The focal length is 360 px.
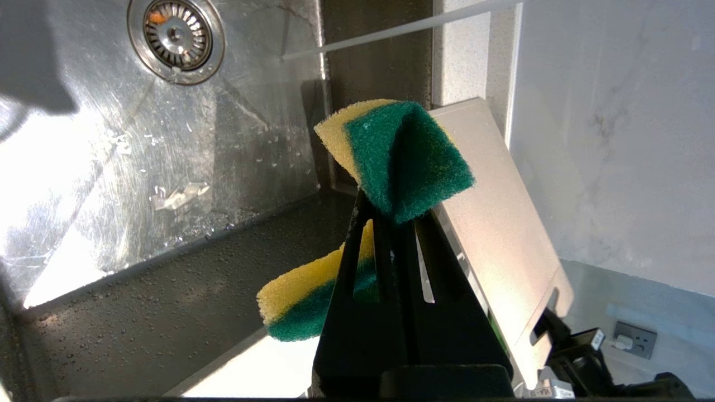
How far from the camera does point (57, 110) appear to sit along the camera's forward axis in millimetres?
366

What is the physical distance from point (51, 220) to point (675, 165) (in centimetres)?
79.1

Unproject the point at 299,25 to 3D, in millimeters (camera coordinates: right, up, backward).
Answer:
(-93, 282, -570)

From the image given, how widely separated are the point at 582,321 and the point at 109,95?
1205 millimetres

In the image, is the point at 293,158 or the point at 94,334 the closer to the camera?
the point at 94,334

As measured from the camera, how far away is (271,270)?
0.446 meters

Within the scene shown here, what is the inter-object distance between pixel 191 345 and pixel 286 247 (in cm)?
18.7

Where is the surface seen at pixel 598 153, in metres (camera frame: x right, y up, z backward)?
(0.378, 0.083, -0.576)

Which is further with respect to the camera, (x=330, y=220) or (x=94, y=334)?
(x=330, y=220)

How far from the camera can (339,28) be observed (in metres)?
0.565

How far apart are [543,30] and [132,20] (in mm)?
563

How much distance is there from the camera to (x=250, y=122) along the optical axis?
1.767ft

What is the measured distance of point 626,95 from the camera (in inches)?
20.86

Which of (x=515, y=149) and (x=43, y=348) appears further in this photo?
(x=515, y=149)

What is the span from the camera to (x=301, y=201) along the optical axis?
2.056 feet

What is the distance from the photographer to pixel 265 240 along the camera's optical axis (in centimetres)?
51.3

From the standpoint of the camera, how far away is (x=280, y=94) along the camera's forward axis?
568 millimetres

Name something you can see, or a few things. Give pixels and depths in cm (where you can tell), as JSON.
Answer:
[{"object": "drain", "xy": [176, 35], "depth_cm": 44.4}, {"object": "cutting board", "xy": [497, 234]}, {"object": "folded yellow-and-green sponge", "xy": [402, 156], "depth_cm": 11.1}]
